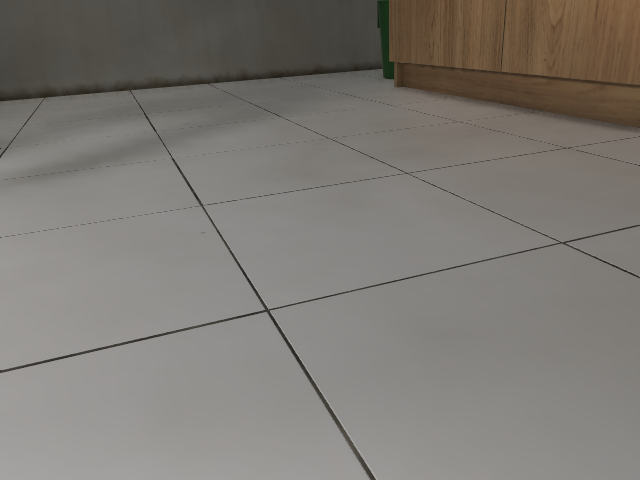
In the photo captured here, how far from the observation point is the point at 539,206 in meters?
0.626

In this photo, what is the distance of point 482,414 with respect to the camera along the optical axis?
0.306m

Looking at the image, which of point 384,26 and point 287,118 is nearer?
point 287,118

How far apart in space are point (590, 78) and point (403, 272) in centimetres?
78.1

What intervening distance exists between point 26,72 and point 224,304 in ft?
6.243

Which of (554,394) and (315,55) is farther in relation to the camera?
(315,55)

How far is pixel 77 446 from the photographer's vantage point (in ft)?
0.976

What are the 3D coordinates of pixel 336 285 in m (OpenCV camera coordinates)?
(0.014, 0.039, 0.463)

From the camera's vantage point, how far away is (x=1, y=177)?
0.879 meters

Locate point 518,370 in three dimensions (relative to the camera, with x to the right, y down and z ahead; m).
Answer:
(0.126, 0.083, 0.342)

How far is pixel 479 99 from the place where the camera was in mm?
1416

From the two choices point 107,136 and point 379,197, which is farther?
point 107,136

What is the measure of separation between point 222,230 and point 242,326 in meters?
0.214

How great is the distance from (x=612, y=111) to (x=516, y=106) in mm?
272

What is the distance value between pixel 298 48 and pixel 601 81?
148.9 centimetres

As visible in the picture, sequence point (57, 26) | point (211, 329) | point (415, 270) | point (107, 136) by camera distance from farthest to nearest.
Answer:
1. point (57, 26)
2. point (107, 136)
3. point (415, 270)
4. point (211, 329)

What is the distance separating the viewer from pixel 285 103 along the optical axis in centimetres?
153.1

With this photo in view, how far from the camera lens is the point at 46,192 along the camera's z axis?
2.566 feet

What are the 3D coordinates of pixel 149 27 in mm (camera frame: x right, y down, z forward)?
(-645, -803, 2032)

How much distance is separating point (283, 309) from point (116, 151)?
73.3 centimetres

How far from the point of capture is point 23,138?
3.958 ft

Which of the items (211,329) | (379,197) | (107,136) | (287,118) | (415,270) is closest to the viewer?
(211,329)

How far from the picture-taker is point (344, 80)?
2040mm
